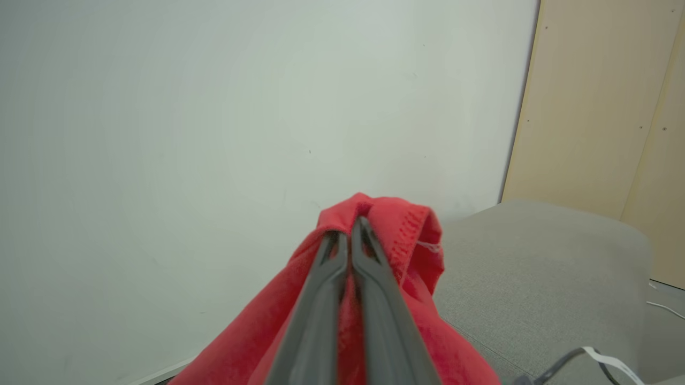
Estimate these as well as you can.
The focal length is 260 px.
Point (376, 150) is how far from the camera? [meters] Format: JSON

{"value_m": 0.891}

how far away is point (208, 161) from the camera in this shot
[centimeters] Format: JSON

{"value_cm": 59.2}

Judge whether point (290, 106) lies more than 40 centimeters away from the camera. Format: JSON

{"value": true}

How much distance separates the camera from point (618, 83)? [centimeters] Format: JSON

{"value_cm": 111.8}

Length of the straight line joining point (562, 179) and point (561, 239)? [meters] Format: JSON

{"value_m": 0.862}

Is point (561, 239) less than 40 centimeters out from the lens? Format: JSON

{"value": false}

